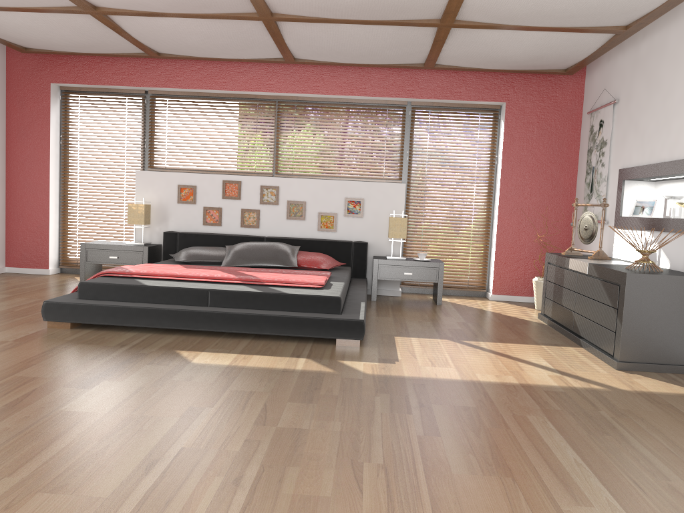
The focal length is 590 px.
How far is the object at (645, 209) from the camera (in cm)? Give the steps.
Edge pixels: (631, 215), (655, 200)
Actual span ≈ 23.4 cm
Span in the image = √((655 − 631)² + (215 − 200)²) = 28 px
Depth = focal length × actual span ÷ span in the image = 590 × 23.4 ÷ 28 = 493.1 cm
